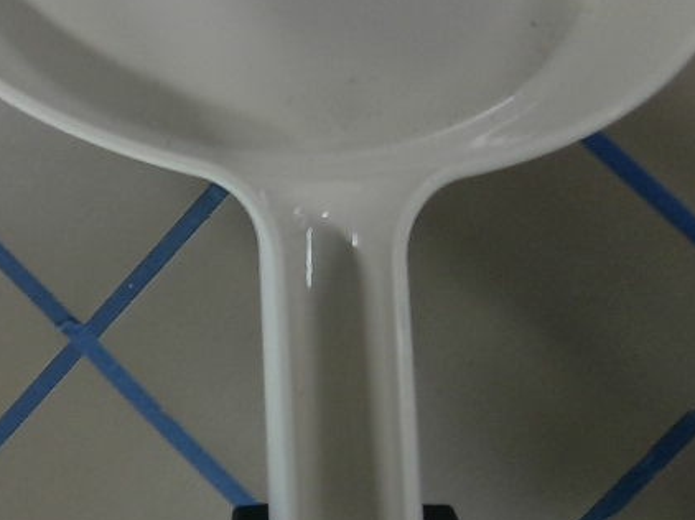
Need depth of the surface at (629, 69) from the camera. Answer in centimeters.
18.5cm.

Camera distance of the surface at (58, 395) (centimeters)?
37.4cm.

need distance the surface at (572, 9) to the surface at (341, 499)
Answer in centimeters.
14.8cm.

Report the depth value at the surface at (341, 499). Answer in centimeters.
14.5cm.

